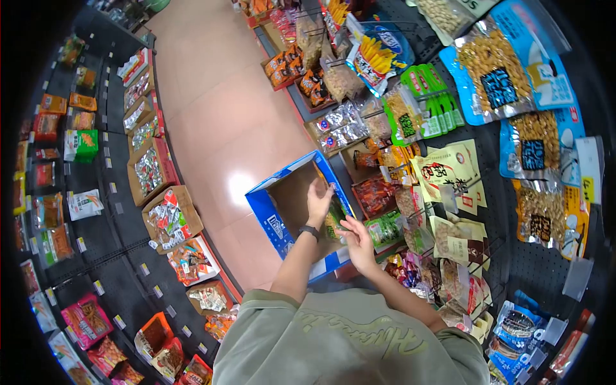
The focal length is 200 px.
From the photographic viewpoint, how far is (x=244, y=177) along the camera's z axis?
124.8 cm

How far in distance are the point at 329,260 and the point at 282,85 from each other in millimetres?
922

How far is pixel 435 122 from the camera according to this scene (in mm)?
333

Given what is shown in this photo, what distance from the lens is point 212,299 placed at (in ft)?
3.545

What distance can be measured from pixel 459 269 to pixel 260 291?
44.3 cm

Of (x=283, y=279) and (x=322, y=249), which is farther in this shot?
(x=322, y=249)

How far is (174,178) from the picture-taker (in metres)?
1.012

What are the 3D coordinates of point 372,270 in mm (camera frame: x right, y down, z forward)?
(114, 142, 374)

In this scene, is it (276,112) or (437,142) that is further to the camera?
(276,112)

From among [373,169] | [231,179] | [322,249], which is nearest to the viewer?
[322,249]

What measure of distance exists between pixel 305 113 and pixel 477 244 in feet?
3.251

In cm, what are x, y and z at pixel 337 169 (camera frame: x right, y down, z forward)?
(11.2, -17.1, 105.3)

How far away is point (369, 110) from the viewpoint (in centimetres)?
70.0

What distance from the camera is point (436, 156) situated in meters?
0.441

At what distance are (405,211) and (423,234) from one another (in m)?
0.139

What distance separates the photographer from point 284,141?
1111mm

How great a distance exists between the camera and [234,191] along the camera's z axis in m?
1.291

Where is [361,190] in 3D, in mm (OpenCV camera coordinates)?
(233, -55, 1000)

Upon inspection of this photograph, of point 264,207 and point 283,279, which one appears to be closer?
point 283,279

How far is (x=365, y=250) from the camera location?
38.8cm

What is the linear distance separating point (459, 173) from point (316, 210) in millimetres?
381

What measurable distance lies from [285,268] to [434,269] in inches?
28.18

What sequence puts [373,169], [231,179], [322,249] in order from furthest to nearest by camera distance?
[231,179] → [373,169] → [322,249]
